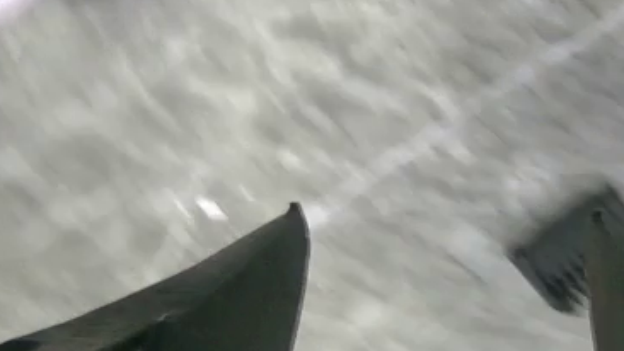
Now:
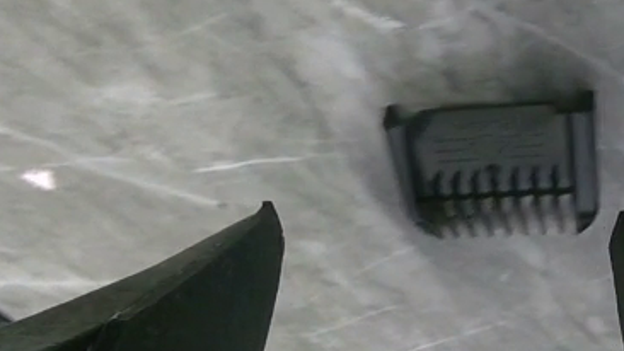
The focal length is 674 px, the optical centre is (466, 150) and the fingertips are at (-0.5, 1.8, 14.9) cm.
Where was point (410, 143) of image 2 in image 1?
[532, 263]
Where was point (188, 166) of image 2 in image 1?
[412, 343]
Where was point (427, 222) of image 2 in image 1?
[564, 305]
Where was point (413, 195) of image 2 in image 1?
[549, 292]
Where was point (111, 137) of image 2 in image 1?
[364, 347]
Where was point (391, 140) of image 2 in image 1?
[522, 267]
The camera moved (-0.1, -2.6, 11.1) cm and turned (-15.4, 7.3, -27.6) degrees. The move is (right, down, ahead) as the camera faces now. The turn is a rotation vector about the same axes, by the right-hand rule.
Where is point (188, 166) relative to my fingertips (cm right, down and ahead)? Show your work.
Match in image 1: (412, 343)
Lens distortion: small
With the camera's turn undone = (412, 343) rotated by (15.4, -7.3, 27.6) degrees = (290, 99)
Disparity in x = 290 − 188 = 102 px
Pixels from centre = 290 − 466 = -176 px
Depth = (focal length × move right − pixels from centre × move ahead) ÷ disparity = (674 × (-0.1) − (-176) × 11.1) ÷ 102 = (-67.4 − (-1953.6)) ÷ 102 = 1886.2 ÷ 102 = 18.5 cm
Right of the camera = (x − centre x) × depth ÷ focal length = (188 − 466) × 18.5 ÷ 674 = -7.6 cm
Down from the camera = (y − centre y) × depth ÷ focal length = (166 − 150) × 18.5 ÷ 674 = 0.4 cm
Offset = (right, down, depth) − fingertips = (-7.6, 0.4, 18.5) − (-0.5, 1.8, 14.9) = (-7.1, -1.4, 3.6) cm
Would the fingertips close on that exact spot? no
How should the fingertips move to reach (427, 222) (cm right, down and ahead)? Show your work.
Match in image 1: (564, 305)
Lens distortion: small
With the camera's turn undone = (564, 305) rotated by (15.4, -7.3, 27.6) degrees = (441, 134)
Disparity in y = 134 − 222 = -88 px
Pixels from centre = 134 − 150 = -16 px
Depth = (focal length × move down − pixels from centre × move ahead) ÷ disparity = (674 × (-2.6) − (-16) × 11.1) ÷ (-88) = (-1752.4 − (-177.6)) ÷ (-88) = -1574.8 ÷ (-88) = 17.9 cm
Right of the camera = (x − centre x) × depth ÷ focal length = (427 − 466) × 17.9 ÷ 674 = -1.0 cm
Down from the camera = (y − centre y) × depth ÷ focal length = (222 − 150) × 17.9 ÷ 674 = 1.9 cm
Offset = (right, down, depth) − fingertips = (-1.0, 1.9, 17.9) − (-0.5, 1.8, 14.9) = (-0.5, 0.1, 3.0) cm
Would the fingertips close on that exact spot? no
